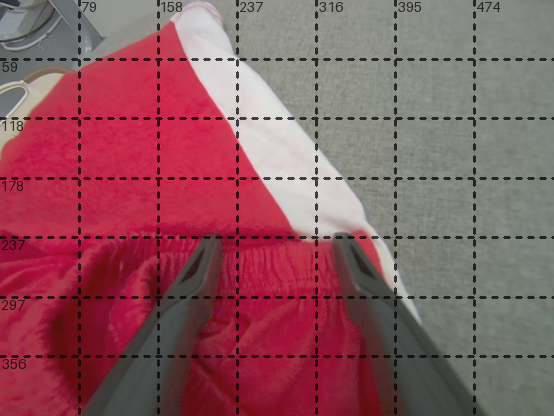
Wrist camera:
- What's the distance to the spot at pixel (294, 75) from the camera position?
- ~12 cm
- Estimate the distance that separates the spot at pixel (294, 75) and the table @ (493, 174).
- ~8 cm
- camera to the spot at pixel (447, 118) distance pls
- ~10 cm
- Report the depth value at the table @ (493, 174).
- ~9 cm
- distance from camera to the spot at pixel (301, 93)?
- ~12 cm
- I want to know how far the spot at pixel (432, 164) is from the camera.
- ~10 cm
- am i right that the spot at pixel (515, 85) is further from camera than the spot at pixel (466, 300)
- yes
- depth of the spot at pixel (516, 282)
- ~8 cm
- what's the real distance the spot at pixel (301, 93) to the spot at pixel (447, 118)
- ~6 cm
